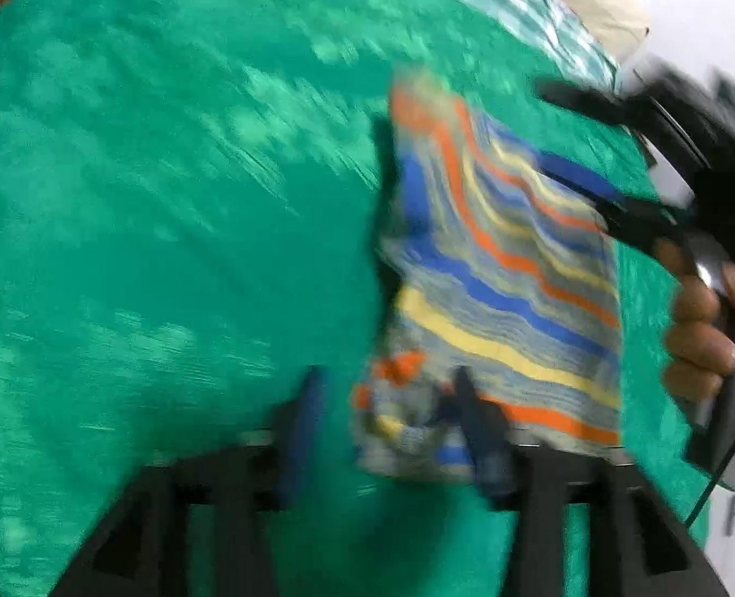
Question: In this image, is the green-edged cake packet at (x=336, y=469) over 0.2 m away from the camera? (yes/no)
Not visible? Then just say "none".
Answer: none

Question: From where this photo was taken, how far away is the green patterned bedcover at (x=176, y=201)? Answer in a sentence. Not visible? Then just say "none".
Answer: It's roughly 0.138 m from the lens.

